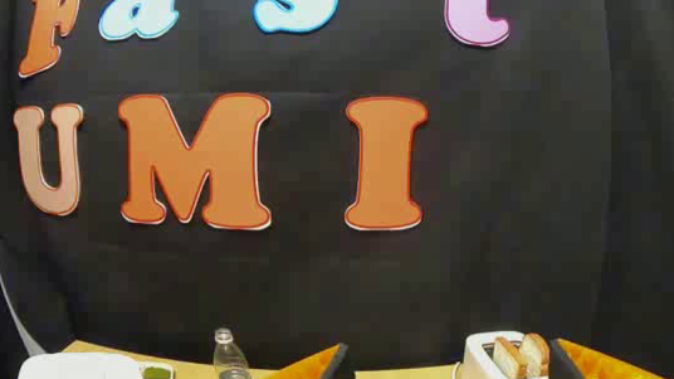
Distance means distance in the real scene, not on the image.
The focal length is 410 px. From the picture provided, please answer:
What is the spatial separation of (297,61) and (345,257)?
0.464m

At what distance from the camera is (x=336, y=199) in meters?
0.815

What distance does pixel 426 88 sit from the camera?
0.787m

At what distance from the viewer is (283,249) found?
0.829 metres

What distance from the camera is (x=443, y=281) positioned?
2.759 ft

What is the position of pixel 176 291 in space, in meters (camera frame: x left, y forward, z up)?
(0.380, 0.847, -0.259)

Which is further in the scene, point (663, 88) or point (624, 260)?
point (624, 260)

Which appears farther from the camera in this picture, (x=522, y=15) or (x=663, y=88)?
(x=522, y=15)

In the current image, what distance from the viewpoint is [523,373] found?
0.489 m

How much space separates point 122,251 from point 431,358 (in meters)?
0.777

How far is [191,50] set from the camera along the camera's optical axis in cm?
77.5

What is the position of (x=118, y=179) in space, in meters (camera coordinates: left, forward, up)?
(0.502, 0.814, 0.018)

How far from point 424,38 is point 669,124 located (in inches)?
22.83

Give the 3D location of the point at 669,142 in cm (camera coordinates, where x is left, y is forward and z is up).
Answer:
(-68.9, 62.5, 10.8)

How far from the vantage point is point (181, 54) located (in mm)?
776

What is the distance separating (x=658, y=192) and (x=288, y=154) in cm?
79.2

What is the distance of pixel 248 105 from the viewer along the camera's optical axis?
30.83 inches

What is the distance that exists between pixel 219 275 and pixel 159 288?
0.171 m

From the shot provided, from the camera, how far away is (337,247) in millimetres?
827

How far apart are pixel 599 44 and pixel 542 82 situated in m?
0.215
